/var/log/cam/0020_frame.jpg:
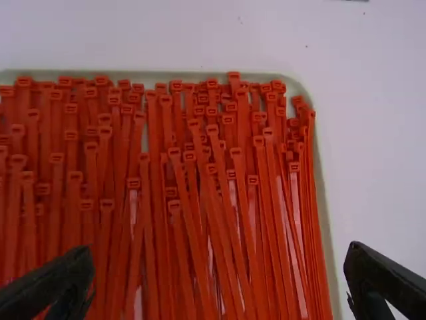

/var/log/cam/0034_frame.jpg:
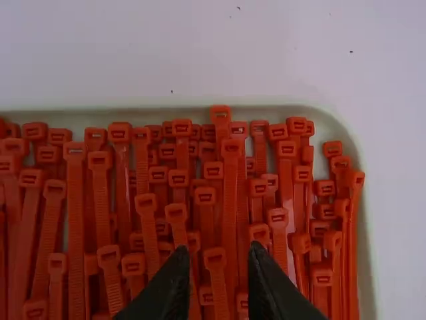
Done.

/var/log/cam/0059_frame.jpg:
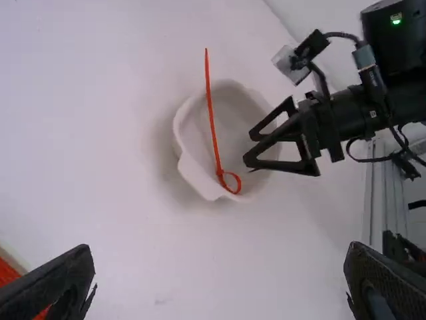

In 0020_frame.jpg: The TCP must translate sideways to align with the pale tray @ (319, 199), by 8.4 cm to the right.
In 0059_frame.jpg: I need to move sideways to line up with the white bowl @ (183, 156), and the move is 3.8 cm to the left.
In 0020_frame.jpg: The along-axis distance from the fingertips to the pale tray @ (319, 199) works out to 11.2 cm.
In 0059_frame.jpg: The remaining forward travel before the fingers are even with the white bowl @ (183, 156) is 18.3 cm.
